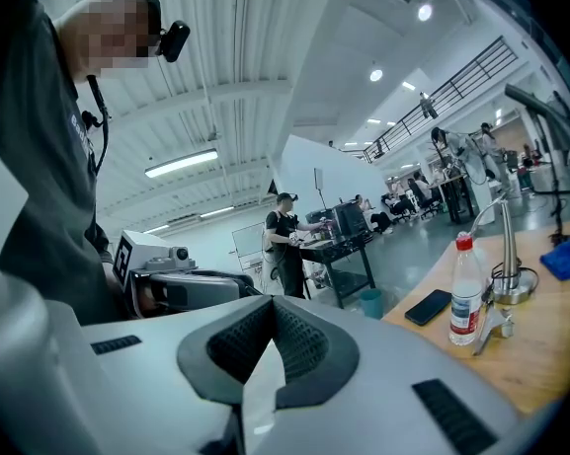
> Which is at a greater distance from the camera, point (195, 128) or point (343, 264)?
Point (343, 264).
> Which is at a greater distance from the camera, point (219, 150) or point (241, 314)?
Point (219, 150).
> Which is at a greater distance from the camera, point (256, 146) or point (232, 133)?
Point (256, 146).
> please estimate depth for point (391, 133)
4.21 metres.
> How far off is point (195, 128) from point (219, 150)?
0.72 metres.
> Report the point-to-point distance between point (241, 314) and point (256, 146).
3.23 metres.
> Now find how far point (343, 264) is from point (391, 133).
5.16 metres.
